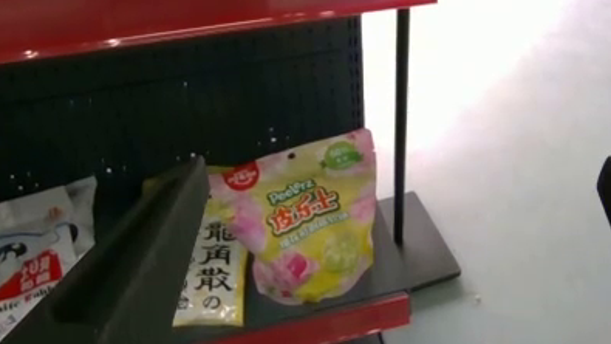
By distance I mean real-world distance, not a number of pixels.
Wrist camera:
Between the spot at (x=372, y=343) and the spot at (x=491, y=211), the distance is fifty-seven centimetres.
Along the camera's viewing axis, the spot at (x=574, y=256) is one hundred twenty-four centimetres out.
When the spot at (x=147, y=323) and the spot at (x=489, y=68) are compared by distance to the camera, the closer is the spot at (x=147, y=323).
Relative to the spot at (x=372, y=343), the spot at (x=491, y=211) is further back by thirty-six centimetres.
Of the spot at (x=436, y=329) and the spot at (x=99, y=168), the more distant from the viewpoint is the spot at (x=436, y=329).
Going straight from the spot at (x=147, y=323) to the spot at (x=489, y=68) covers one hundred eighty-nine centimetres.
